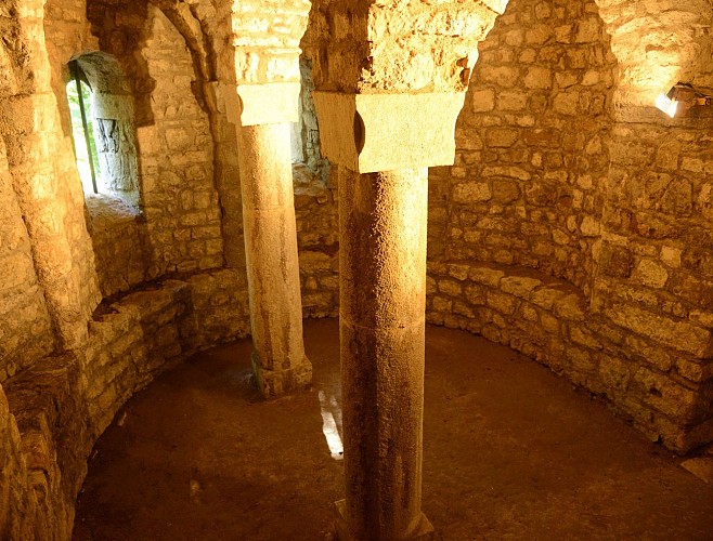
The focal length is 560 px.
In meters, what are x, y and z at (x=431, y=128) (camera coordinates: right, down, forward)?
(0.29, -0.55, 2.17)

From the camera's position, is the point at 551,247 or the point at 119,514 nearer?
the point at 119,514

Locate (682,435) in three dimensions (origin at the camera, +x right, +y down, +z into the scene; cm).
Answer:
(230, 117, 395)

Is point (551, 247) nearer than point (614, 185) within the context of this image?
No

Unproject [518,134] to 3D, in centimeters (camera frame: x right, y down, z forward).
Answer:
(155, -130, 534)

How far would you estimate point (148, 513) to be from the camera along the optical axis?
3.58 meters

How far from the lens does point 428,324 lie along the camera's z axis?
243 inches

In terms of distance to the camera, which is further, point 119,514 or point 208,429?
point 208,429

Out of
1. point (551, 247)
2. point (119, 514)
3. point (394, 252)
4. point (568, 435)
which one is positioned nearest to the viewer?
point (394, 252)

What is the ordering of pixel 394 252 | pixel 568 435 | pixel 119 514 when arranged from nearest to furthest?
pixel 394 252
pixel 119 514
pixel 568 435

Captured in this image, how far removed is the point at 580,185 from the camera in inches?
193

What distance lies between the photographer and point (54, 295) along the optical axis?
12.7ft

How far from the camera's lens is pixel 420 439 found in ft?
8.88

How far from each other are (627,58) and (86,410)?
4.61 metres

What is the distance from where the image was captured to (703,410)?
13.0 ft

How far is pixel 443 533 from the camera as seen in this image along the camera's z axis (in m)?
3.34

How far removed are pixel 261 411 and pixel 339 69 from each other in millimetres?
3236

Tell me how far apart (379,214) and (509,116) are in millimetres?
3640

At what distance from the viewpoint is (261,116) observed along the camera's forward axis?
409cm

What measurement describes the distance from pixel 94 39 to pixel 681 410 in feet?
18.1

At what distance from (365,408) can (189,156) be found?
12.8 feet

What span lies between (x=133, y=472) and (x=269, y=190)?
225 cm

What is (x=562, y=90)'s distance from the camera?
4934mm
